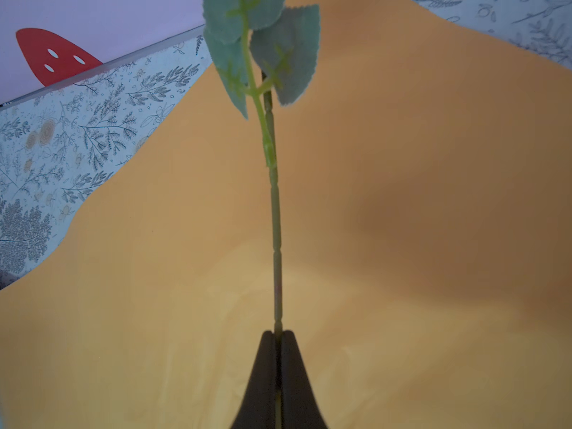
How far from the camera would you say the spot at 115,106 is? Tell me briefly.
About 28.7 cm from the camera.
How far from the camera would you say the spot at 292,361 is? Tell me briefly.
Roughly 7.6 cm.
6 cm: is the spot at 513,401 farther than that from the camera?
Yes
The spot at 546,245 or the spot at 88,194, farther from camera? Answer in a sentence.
That would be the spot at 88,194.
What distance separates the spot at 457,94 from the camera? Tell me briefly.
14.9 cm, roughly.
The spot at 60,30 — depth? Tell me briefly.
Estimated at 29.5 cm.
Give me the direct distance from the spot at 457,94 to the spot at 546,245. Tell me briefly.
9.1 cm or so.
